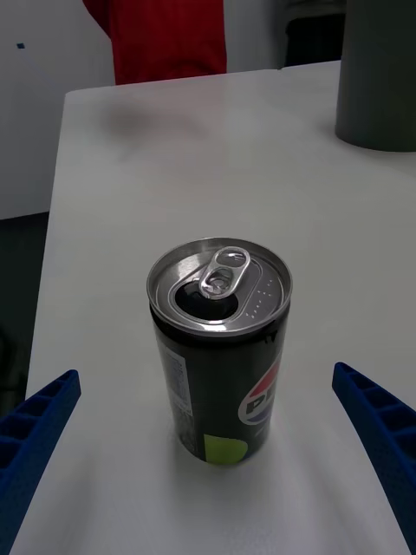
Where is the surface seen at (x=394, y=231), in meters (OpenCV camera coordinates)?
(0.180, -0.047, 0.320)

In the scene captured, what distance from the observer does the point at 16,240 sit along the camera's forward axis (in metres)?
1.631

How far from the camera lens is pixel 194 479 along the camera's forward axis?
6.40 inches

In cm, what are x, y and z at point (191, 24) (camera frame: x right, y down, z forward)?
(-3.3, -66.8, 88.0)

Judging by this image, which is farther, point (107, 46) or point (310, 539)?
point (107, 46)

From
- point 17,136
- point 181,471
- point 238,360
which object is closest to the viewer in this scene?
point 238,360

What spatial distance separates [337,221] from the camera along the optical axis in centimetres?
34.0

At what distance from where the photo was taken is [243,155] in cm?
48.1

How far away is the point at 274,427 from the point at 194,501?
0.055 m

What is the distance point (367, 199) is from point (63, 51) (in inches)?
59.19

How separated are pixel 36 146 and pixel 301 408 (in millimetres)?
1736

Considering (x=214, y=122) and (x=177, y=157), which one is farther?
(x=214, y=122)

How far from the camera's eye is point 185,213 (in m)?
0.362

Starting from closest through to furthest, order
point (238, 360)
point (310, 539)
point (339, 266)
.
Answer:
point (238, 360) → point (310, 539) → point (339, 266)

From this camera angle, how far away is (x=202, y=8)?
2.875 feet

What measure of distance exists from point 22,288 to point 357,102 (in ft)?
4.349

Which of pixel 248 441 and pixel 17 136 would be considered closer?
pixel 248 441

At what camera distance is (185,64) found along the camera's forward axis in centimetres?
91.8

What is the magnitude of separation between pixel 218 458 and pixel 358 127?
0.482 metres

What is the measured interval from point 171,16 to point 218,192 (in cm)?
73.8

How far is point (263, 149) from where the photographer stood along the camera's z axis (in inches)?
19.48

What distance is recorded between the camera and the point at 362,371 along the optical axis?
8.17 inches

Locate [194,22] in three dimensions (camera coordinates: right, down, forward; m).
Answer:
(-0.026, -0.674, 0.881)
